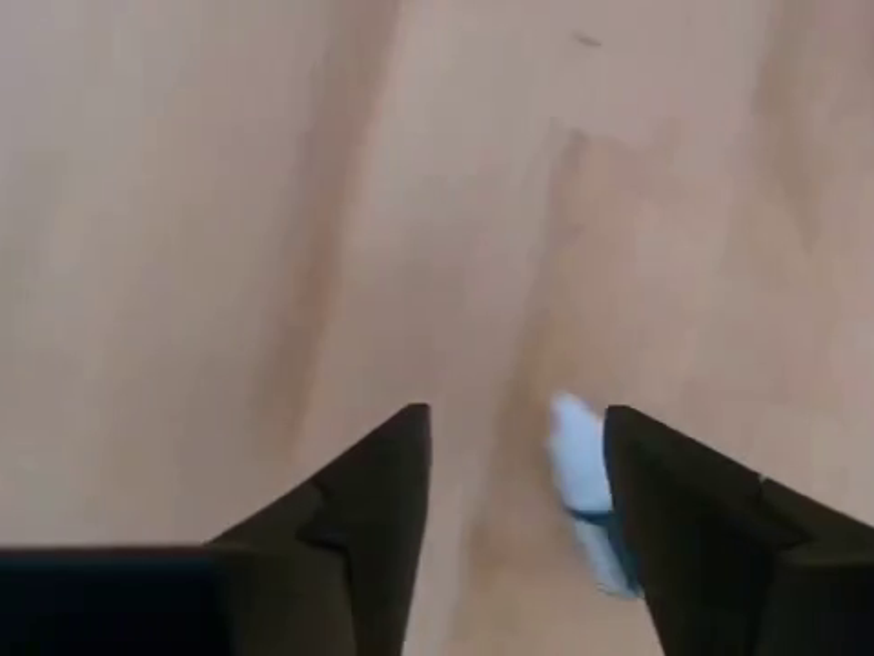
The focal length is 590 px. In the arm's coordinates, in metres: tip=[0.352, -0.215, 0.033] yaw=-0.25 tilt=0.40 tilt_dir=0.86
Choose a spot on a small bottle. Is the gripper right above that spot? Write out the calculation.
Small bottle: at (578, 425)
Spot straight below the gripper: (481, 412)
Gap right in the image ≈ 0.025 m
Gap up in the image ≈ -0.004 m
Image right, in the arm's axes = (cos(yaw), sin(yaw)) = (cos(-0.25), sin(-0.25)) = (0.969, -0.247)
Image up, in the arm's axes = (-sin(yaw), cos(yaw)) = (0.247, 0.969)
Move = gap right × image right + gap up × image up = 0.025 × (0.969, -0.247) + (-0.004) × (0.247, 0.969) = (0.023, -0.010) m
Target = tip + move = (0.352, -0.215) + (0.023, -0.010) = (0.375, -0.225) m
Distance to move = √(0.023² + (-0.010)²) = 0.025 m
Lined up (within 0.02 m)? 0.025 ≥ 0.02, so no
